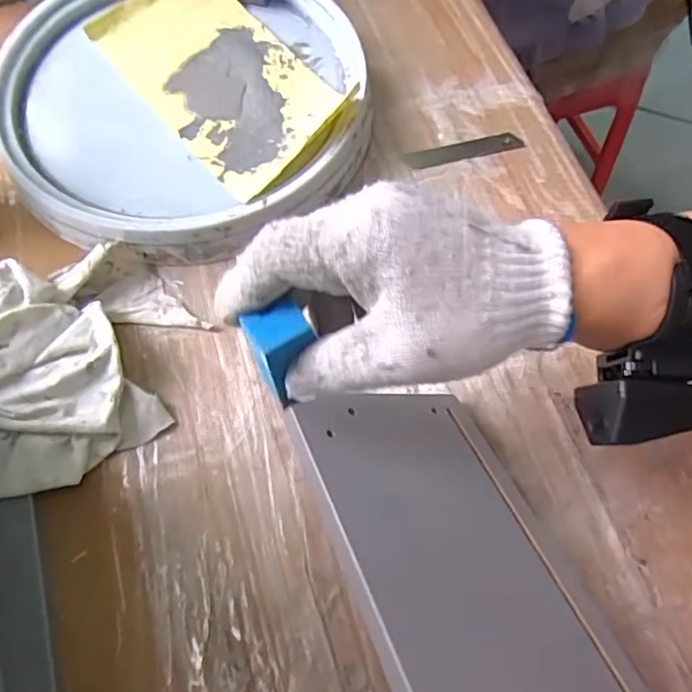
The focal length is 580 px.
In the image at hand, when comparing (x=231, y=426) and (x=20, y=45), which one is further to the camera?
(x=20, y=45)

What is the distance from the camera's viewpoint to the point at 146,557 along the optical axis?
359 millimetres

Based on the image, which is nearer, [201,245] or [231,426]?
[231,426]

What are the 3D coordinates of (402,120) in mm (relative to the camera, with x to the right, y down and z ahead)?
(49, -193, 508)

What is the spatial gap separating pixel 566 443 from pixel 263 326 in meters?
0.238

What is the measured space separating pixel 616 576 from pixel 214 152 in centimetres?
41.5

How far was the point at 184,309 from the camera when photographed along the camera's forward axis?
0.426m

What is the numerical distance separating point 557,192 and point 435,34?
0.664ft

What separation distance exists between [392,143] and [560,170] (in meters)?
0.140

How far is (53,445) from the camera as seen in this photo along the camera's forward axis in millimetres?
370

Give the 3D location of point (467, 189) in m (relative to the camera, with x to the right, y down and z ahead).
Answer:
(0.098, -0.126, 0.472)

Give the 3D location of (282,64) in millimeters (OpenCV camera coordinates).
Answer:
(-53, -237, 506)

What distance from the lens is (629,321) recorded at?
241mm

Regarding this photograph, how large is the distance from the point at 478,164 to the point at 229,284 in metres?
0.311

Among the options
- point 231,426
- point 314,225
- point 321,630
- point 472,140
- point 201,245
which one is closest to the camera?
point 314,225

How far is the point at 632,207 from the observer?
26.5cm

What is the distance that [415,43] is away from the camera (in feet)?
1.772

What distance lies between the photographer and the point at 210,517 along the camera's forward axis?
0.366 meters

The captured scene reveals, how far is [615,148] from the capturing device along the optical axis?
1223mm

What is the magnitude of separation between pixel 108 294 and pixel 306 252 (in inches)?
10.24

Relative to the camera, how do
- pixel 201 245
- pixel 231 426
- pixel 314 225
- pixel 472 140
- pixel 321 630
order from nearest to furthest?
1. pixel 314 225
2. pixel 321 630
3. pixel 231 426
4. pixel 201 245
5. pixel 472 140

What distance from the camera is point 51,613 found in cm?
35.2

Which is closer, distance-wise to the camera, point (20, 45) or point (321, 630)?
point (321, 630)
